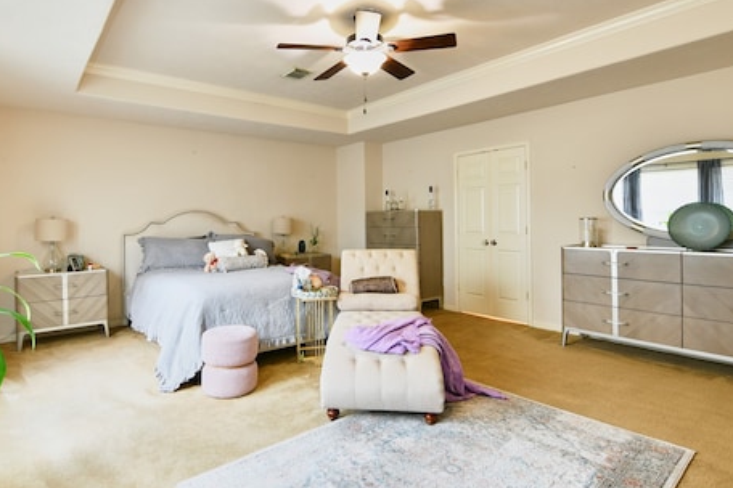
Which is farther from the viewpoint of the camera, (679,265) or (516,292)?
(516,292)

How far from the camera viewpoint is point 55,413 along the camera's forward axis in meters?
2.72

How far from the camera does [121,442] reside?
2408 millimetres

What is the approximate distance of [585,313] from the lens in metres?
4.48

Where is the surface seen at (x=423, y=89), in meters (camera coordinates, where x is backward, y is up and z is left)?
(-5.04, 1.82, -0.63)

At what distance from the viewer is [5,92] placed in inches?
146

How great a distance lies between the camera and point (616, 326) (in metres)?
4.31

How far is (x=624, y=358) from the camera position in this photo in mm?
4245

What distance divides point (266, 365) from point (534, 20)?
11.9 ft

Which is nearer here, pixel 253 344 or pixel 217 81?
pixel 253 344

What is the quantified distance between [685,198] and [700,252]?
0.60 metres

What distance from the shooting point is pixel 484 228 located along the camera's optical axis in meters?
5.83

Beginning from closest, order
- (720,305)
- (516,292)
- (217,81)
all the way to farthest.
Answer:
(720,305)
(217,81)
(516,292)

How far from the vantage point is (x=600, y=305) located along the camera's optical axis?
4.40m

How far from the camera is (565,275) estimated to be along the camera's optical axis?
460cm

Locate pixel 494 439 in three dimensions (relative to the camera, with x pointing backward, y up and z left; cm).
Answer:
(-263, -113, -72)

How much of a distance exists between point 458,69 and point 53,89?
4.00 metres

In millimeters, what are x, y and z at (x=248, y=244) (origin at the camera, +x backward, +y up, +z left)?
(-5457, -5, 1574)

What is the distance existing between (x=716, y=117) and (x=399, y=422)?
3.89 m

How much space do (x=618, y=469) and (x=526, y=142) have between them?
150 inches

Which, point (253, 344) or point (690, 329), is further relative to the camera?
point (690, 329)

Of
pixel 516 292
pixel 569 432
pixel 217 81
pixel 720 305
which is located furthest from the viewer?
pixel 516 292

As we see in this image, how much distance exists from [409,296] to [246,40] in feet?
8.76
